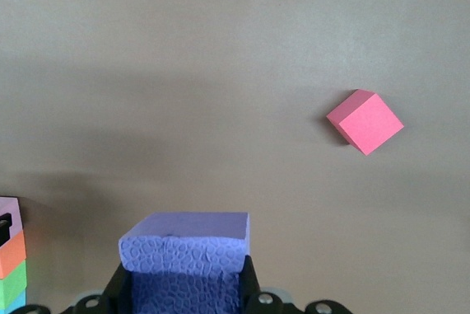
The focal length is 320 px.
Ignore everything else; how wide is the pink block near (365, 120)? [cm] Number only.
6.3
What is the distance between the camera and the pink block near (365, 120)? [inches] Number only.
16.0
